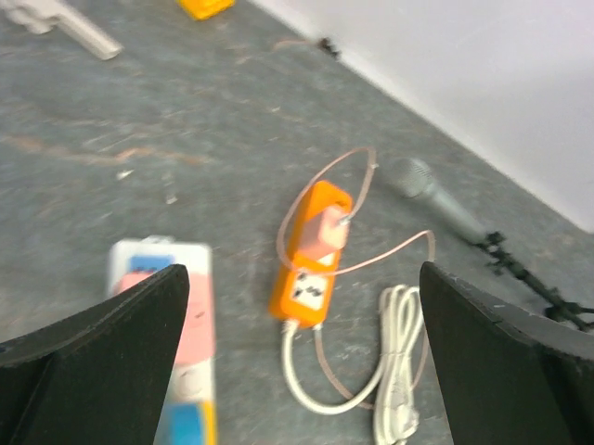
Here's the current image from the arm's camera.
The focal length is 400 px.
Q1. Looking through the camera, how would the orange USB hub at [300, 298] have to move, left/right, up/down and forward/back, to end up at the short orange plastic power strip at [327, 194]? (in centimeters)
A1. 2.9 cm right, then 10.6 cm up, then 6.5 cm forward

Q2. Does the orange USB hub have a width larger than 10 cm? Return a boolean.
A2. false

